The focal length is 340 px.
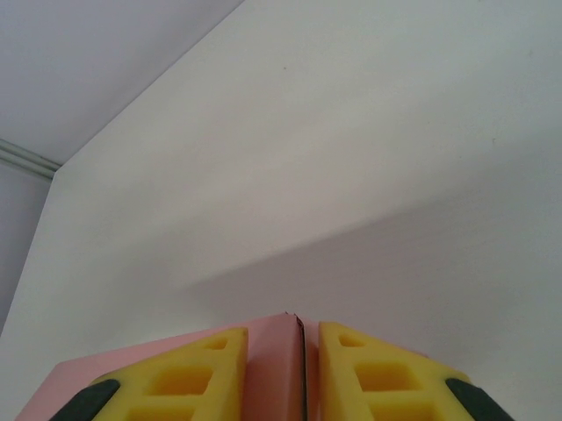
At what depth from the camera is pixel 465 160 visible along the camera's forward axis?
6.90 inches

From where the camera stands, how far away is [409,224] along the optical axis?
18.2 cm

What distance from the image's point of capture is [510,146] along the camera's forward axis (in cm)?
16.4

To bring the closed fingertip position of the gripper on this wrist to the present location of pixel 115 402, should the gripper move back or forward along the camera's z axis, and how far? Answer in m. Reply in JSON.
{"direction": "back", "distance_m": 0.036}

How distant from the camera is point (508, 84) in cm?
17.5

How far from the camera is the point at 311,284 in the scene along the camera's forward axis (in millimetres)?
207

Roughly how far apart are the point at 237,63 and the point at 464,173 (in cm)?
28.4

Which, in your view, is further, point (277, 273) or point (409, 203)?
point (277, 273)

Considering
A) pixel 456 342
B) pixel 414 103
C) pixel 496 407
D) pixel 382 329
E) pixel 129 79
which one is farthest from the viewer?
pixel 129 79

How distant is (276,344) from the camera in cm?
8.7

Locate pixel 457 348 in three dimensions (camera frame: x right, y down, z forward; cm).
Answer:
(7.5, 6.0, 14.7)

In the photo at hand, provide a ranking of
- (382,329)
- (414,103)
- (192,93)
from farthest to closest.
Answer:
(192,93)
(414,103)
(382,329)

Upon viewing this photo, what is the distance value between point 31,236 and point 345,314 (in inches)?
29.07

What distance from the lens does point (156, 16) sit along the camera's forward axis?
1.594 feet

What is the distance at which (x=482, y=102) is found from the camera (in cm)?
18.1

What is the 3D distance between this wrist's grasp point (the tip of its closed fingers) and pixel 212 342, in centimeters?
2.2

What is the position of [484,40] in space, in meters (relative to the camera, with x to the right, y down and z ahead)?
(0.115, -0.097, 0.194)

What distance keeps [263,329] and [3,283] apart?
0.742 meters

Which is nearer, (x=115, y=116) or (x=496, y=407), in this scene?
(x=496, y=407)

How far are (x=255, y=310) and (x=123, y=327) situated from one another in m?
0.169

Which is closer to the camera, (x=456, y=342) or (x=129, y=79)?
(x=456, y=342)

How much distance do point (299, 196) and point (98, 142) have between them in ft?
1.614

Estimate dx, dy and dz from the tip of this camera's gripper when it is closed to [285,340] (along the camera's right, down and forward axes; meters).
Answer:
(0.000, -0.003, -0.008)

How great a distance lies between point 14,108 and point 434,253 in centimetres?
74.8

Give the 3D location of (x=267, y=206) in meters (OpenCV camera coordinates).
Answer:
(-0.011, -0.003, 0.257)

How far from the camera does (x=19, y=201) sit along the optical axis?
69.7 cm

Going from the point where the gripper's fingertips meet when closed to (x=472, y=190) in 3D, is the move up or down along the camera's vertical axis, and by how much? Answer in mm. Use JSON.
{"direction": "up", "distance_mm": 45}
